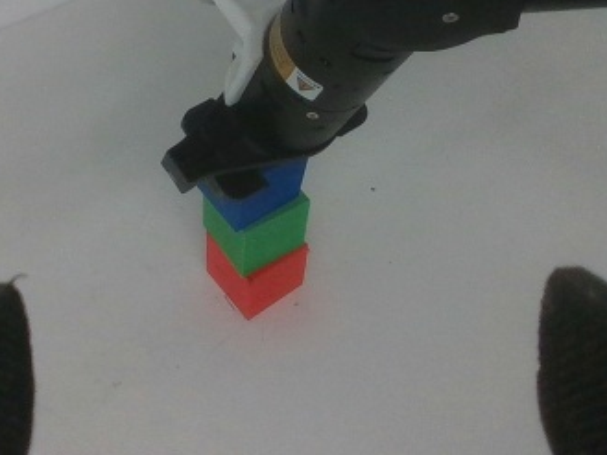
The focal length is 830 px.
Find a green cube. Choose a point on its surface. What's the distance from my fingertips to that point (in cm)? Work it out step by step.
Where the fingertips would meet: pixel (283, 341), depth ≈ 11.9 cm
Green cube: pixel (253, 245), depth ≈ 52.6 cm
Forward = object depth - fingertip depth = 52.6 - 11.9 = 40.7 cm
Right of the fingertips ≈ -0.5 cm
Down from the fingertips ≈ 4.6 cm
Total distance = √(forward² + right² + down²) = √(40.7² + (-0.5)² + 4.6²) = 41.0 cm
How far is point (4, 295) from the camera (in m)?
0.112
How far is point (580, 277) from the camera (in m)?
0.113
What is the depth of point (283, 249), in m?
0.551
